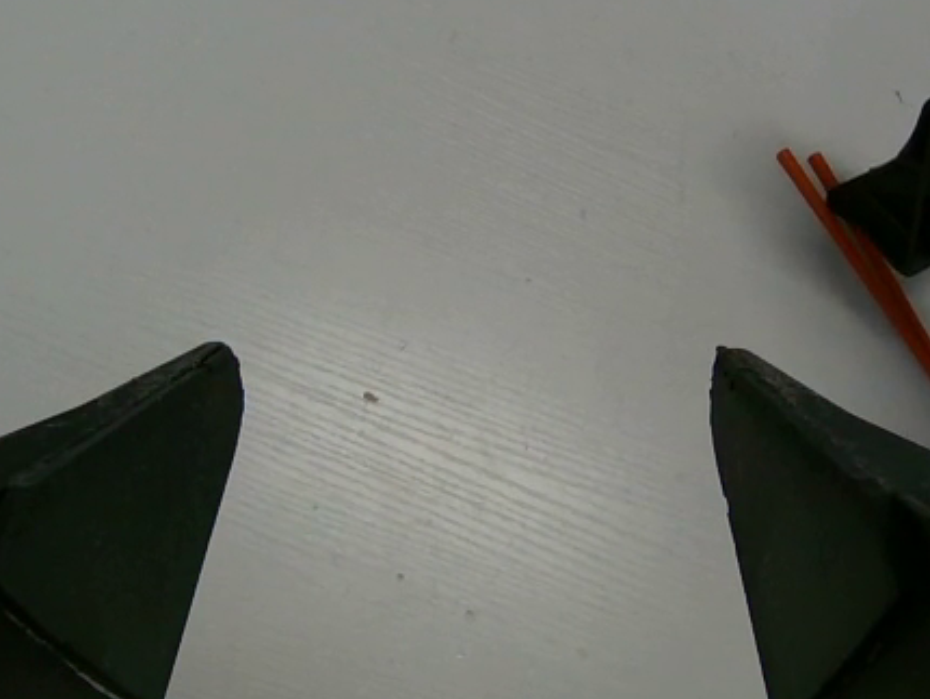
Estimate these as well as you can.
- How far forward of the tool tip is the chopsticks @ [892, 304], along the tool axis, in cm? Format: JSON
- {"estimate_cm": 21.4}
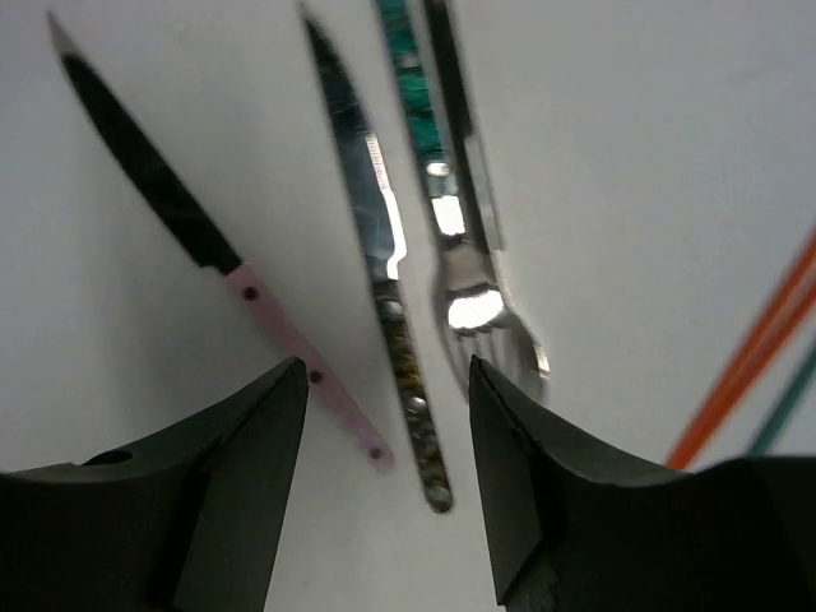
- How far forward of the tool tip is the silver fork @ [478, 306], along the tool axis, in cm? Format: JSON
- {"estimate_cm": 6.9}
